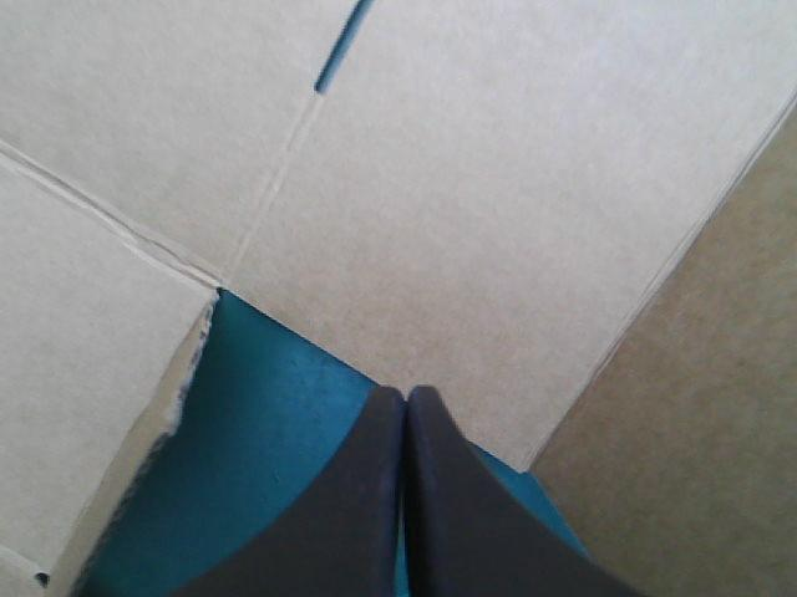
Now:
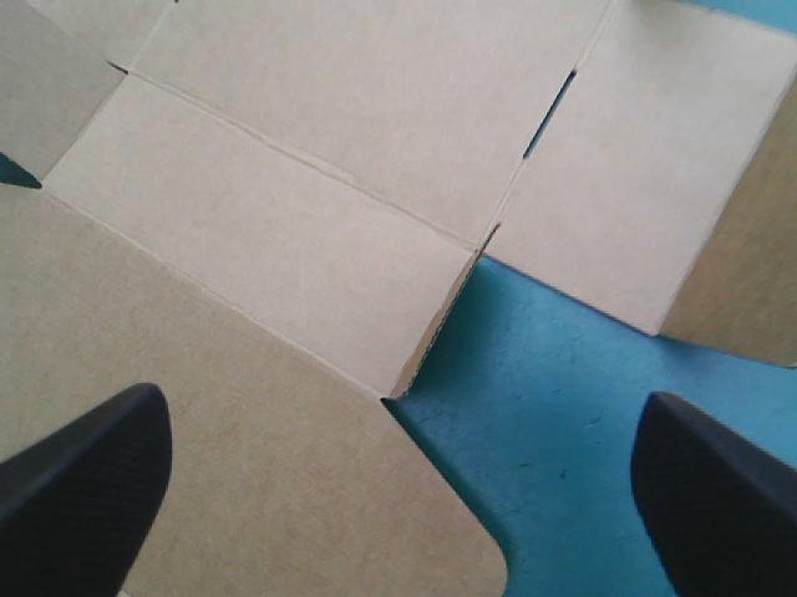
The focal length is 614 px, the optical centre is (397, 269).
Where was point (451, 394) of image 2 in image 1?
[171, 549]
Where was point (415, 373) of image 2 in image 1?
[105, 512]
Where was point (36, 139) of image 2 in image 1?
out of view
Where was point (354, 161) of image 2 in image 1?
out of view
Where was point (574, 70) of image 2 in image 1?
out of view
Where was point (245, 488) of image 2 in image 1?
out of view
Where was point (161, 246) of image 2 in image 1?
out of view
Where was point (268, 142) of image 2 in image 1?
out of view
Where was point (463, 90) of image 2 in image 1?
out of view
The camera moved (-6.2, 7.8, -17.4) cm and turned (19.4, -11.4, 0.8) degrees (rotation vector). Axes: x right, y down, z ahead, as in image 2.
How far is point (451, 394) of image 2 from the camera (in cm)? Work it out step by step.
In image 1: (171, 549)
Lens distortion: small
With the camera's turn undone = (171, 549) rotated by (-19.4, 11.4, -0.8) degrees = (271, 834)
Shift in y = 834 − 394 = 440 px
Pixels from centre = 834 − 269 = 565 px
Depth = (focal length × move down − pixels from centre × move ahead) / shift = (614 × 7.8 − 565 × (-17.4)) / 440 = (4789.2 − (-9831)) / 440 = 14620.2 / 440 = 33.2 cm
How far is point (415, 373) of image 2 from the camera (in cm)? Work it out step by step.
In image 1: (105, 512)
Lens distortion: small
With the camera's turn undone = (105, 512) rotated by (-19.4, 11.4, -0.8) degrees = (204, 772)
Shift in y = 772 − 373 = 399 px
Pixels from centre = 772 − 269 = 503 px
Depth = (focal length × move down − pixels from centre × move ahead) / shift = (614 × 7.8 − 503 × (-17.4)) / 399 = (4789.2 − (-8752.2)) / 399 = 13541.4 / 399 = 33.9 cm
